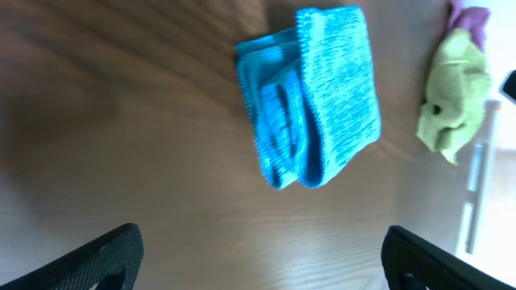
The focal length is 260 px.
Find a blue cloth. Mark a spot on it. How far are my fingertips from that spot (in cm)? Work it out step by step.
Where the fingertips would meet: at (257, 238), depth: about 9.5 cm
Blue cloth: at (305, 73), depth: about 16.9 cm
Forward = object depth - fingertip depth = 16.9 - 9.5 = 7.4 cm
Right of the fingertips: about 3.0 cm
Down from the fingertips: about -8.0 cm
Straight-line distance = sqrt(forward^2 + right^2 + down^2) = sqrt(7.4^2 + 3.0^2 + (-8.0)^2) = 11.3 cm
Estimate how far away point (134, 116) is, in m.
0.147
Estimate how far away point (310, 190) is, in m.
0.267
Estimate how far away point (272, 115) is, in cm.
18.5
